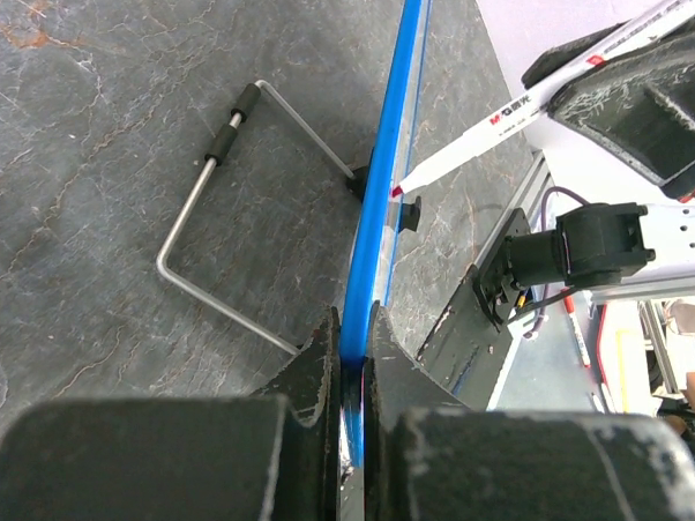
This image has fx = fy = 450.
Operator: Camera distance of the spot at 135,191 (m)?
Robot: 0.230 metres
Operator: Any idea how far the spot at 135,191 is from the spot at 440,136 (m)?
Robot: 0.349 metres
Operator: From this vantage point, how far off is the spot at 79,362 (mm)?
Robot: 198 millimetres
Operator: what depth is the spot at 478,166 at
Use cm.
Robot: 55.5 centimetres
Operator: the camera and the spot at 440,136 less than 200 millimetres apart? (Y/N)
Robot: N
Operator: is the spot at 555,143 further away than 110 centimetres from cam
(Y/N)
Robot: N
